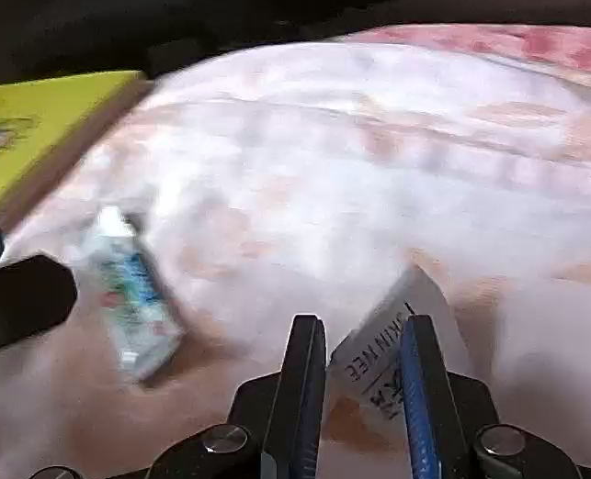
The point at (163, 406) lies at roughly 15.4 cm from the camera.
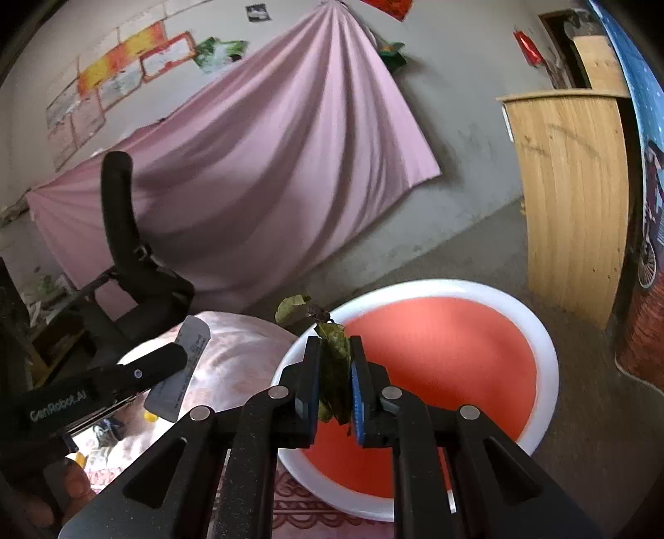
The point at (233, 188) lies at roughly 93.5 cm from the camera.
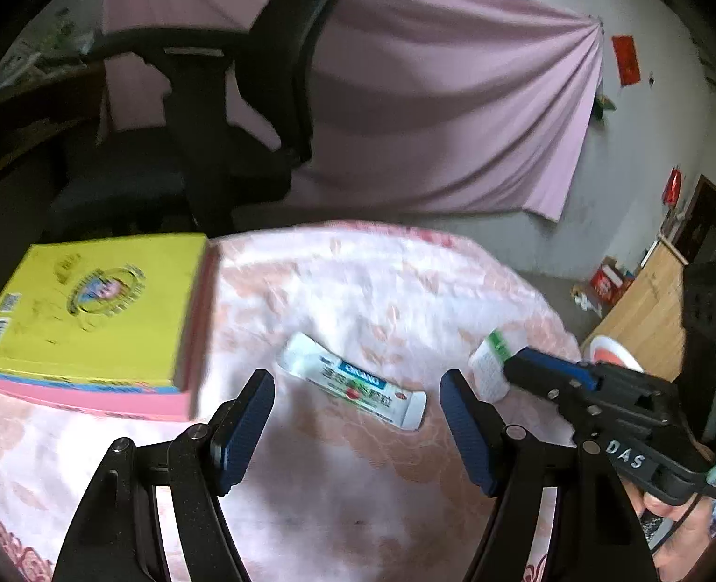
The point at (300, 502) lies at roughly 9.2 cm from the camera.
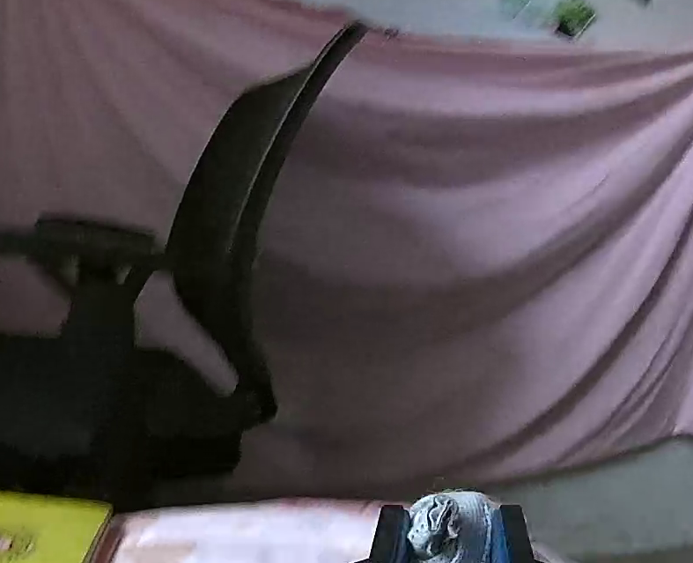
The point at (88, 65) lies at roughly 91.1 cm from the camera.
